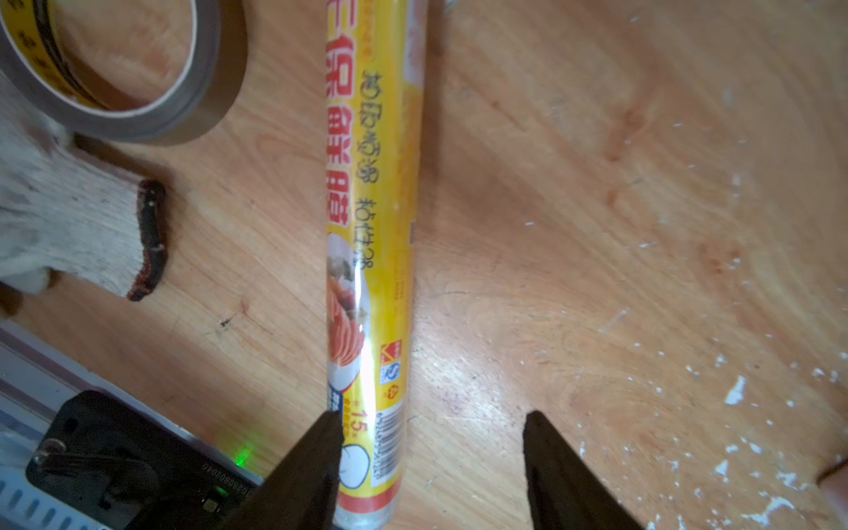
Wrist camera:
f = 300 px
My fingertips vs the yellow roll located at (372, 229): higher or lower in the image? lower
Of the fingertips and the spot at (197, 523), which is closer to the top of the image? the fingertips
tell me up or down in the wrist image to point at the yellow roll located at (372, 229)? up
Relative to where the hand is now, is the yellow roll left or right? left
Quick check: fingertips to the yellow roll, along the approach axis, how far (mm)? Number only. 51
